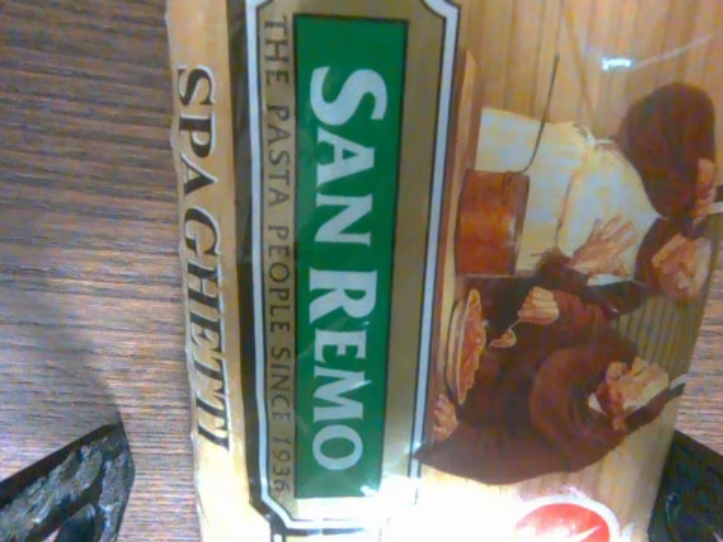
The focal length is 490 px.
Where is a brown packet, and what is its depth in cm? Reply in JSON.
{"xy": [456, 160], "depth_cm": 6.0}
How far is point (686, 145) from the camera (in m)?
0.061
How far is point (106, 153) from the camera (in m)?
0.081
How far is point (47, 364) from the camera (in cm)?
8.9
